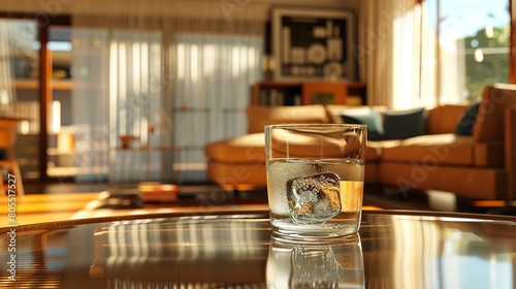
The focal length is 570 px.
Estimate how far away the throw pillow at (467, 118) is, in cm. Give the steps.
Edges: (475, 103), (466, 135)
True size ≈ 25.0 cm
Apparent size = √((475 - 466)² + (135 - 103)²) = 33 px
Distance from the camera = focal length · true size / apparent size = 570 · 25.0 / 33 = 431.8 cm
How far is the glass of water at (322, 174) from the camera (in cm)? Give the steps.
Edges: (313, 123), (312, 238)
True size ≈ 10.9 cm
Apparent size = √((313 - 312)² + (238 - 123)²) = 115 px
Distance from the camera = focal length · true size / apparent size = 570 · 10.9 / 115 = 54.0 cm
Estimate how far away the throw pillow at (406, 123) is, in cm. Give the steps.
Edges: (383, 127), (425, 122)
True size ≈ 39.2 cm
Apparent size = √((425 - 383)² + (127 - 122)²) = 42 px
Distance from the camera = focal length · true size / apparent size = 570 · 39.2 / 42 = 532.0 cm
